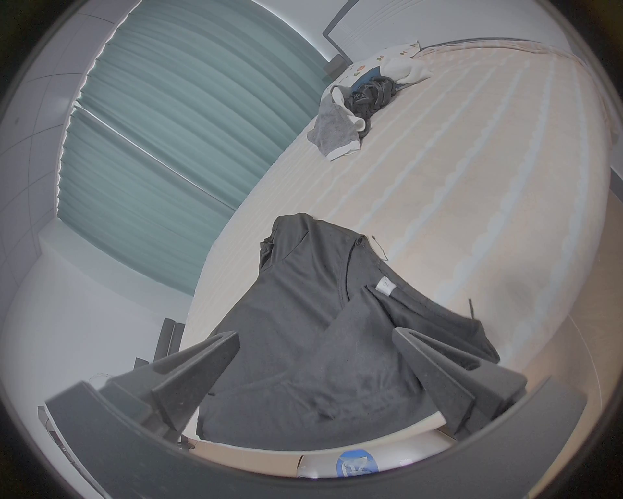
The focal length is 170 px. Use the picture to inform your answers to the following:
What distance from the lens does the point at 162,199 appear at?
1375 mm

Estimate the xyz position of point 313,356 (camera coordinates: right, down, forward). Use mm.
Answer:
(3, 126, 177)

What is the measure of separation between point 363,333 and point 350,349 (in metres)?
0.022

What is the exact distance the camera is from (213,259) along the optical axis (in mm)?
1055

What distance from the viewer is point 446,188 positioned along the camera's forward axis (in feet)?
0.551

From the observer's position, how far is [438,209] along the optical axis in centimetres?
16.7

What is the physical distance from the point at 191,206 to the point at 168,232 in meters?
0.477

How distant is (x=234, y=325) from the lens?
369mm

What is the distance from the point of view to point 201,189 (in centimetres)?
144.3

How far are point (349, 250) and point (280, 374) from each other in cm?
20.1

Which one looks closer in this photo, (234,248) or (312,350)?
(312,350)

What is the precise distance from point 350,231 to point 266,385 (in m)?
0.266

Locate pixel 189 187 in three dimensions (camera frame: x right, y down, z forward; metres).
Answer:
(-1.220, -0.620, 1.399)

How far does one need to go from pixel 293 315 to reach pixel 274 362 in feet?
0.259

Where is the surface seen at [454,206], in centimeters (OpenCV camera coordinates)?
(16.4, -4.8, 15.3)

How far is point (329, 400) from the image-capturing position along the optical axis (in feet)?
0.454

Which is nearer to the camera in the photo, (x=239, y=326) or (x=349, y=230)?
(x=349, y=230)

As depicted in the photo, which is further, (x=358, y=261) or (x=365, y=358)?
(x=358, y=261)

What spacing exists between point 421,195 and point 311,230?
18.8cm

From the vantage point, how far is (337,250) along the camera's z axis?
25.1cm

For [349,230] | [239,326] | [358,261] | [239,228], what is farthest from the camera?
[239,228]

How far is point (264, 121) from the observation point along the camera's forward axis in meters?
1.257

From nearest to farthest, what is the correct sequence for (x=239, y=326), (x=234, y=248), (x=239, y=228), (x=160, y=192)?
(x=239, y=326)
(x=234, y=248)
(x=239, y=228)
(x=160, y=192)
